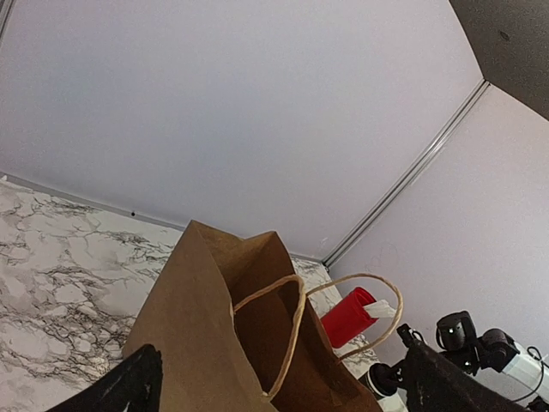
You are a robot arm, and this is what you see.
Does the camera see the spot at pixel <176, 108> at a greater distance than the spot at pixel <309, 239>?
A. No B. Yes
A
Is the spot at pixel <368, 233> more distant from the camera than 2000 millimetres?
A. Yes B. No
B
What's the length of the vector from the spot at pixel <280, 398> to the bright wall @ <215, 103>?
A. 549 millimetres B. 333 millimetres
A
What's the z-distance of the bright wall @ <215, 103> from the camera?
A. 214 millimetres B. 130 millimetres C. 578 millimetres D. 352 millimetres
C
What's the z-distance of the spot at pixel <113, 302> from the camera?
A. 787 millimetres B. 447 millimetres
B
